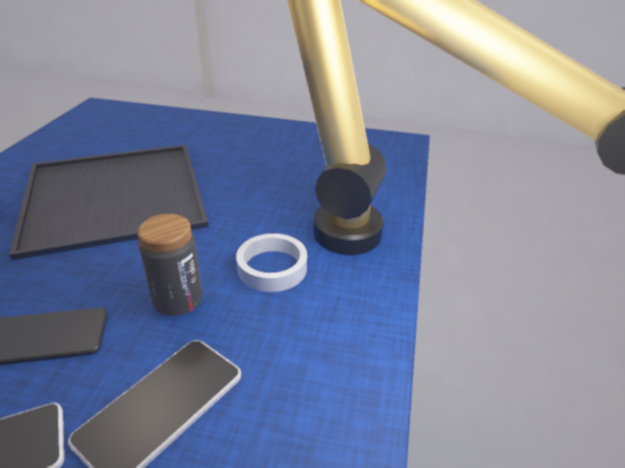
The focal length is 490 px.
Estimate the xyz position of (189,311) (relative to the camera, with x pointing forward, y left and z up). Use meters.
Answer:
(0.590, 0.148, -0.094)

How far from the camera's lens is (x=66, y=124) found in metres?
1.029

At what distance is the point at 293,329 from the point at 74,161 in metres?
0.564

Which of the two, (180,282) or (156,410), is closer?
(156,410)

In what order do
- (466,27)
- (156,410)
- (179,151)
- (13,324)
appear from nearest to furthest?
(156,410) → (466,27) → (13,324) → (179,151)

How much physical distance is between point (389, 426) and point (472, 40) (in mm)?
410

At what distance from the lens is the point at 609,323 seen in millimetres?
1816

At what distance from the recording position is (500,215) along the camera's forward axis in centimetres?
237.8

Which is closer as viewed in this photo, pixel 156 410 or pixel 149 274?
pixel 156 410

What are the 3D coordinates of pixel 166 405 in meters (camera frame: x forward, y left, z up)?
(0.484, 0.145, -0.170)

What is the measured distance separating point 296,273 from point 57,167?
0.528 metres

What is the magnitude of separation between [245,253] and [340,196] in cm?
14.9

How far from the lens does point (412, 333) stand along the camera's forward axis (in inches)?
22.72

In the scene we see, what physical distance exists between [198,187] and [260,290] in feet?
0.929

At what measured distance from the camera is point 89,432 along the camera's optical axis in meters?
0.459

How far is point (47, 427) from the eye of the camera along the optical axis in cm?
46.2

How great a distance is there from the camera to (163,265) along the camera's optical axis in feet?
1.765

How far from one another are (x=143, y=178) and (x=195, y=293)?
346 millimetres

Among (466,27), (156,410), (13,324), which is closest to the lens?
(156,410)

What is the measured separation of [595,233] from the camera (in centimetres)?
227.6

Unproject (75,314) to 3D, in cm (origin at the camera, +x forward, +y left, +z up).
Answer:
(58.0, 28.1, -9.6)

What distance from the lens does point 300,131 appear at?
1.025 metres

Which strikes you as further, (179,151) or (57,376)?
(179,151)
